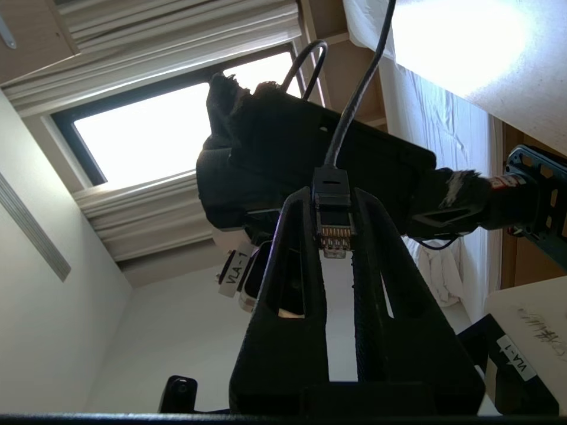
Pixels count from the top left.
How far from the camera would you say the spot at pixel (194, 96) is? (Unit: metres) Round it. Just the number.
2.85
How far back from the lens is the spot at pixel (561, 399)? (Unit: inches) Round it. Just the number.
10
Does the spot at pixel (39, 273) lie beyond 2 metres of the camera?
Yes
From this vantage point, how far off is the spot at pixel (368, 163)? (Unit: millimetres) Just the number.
225
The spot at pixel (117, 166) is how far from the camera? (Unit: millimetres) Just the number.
3035
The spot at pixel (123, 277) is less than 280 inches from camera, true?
Yes
